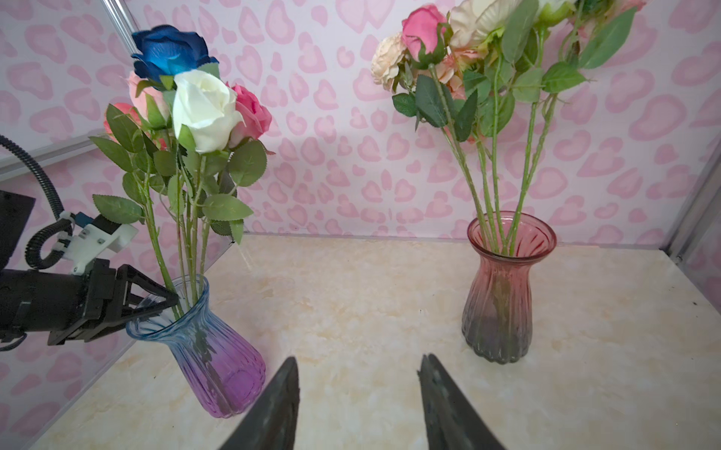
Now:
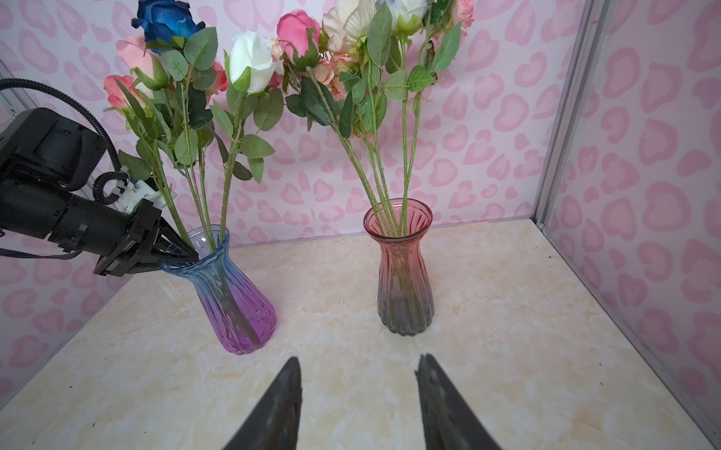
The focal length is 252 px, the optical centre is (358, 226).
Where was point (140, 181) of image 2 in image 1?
moved
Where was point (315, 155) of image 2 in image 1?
[402, 154]
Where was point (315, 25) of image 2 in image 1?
[443, 20]
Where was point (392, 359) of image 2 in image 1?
[476, 384]
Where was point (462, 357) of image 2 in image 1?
[565, 403]
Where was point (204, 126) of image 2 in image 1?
moved
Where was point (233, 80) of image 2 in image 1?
moved
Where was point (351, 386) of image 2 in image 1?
hidden
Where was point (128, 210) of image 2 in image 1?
moved
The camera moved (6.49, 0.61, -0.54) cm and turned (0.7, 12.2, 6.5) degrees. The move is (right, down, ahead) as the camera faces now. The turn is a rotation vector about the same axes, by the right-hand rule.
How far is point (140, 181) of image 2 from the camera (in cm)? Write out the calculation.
Match in image 1: it moved, so can't triangulate
Depth ~ 37.2 cm
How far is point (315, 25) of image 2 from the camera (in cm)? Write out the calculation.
Match in image 1: (443, 20)
Lens distortion: small, but non-square pixels can throw off triangulation
Depth ~ 32.3 cm
